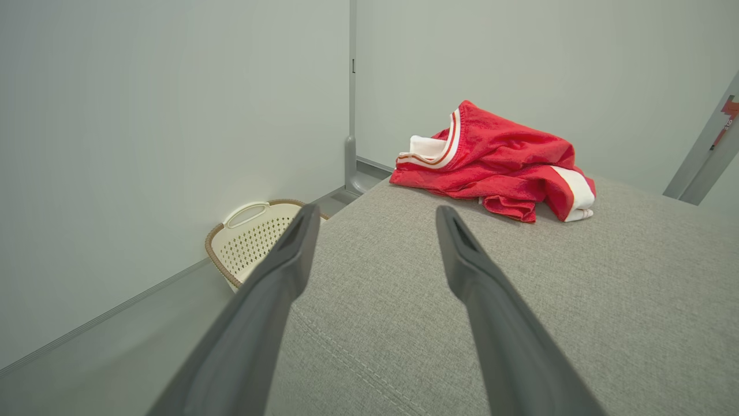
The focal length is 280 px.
Of the two, pixel column 153, row 27 and pixel column 521, row 266, which is closest to the camera? pixel column 521, row 266
From this vantage point, how far off is pixel column 180, row 26? Use m. 0.436 m
Estimate the distance from the camera to pixel column 272, row 156. Use m. 0.672 m
